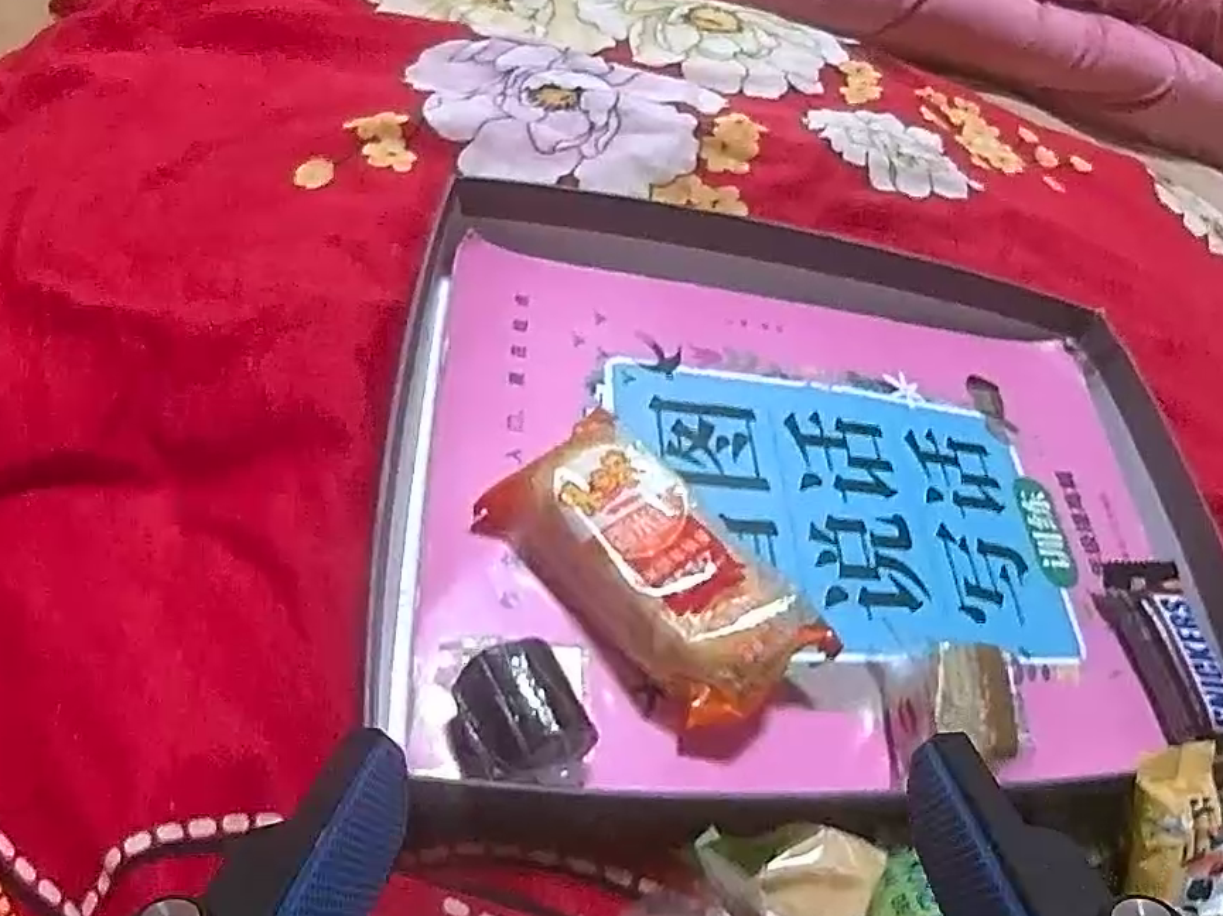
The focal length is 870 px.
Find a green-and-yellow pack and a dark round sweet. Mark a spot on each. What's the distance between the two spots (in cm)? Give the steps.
Green-and-yellow pack: pixel (826, 884), depth ≈ 18.5 cm
Dark round sweet: pixel (522, 700), depth ≈ 19.7 cm
Difference in the image plane ≈ 8.1 cm
Depth difference = 19.7 - 18.5 = 1.2 cm
Total distance = √(difference in the image plane² + depth difference²) = √(8.1² + 1.2²) = 8.2 cm
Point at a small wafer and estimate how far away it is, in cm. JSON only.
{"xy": [974, 700], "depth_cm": 22.8}
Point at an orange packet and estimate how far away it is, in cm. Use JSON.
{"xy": [656, 573], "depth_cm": 22.8}
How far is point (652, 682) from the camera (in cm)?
23.6
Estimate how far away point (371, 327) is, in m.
0.277
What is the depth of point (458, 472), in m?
0.259
